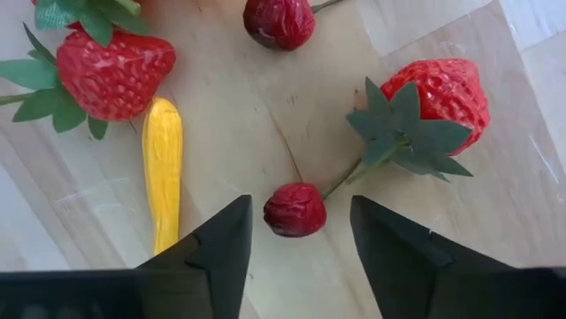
Estimate the dark-red berry's real width, not how big it looks in the image. In centimetres, please.
=> approximately 2.2 centimeters
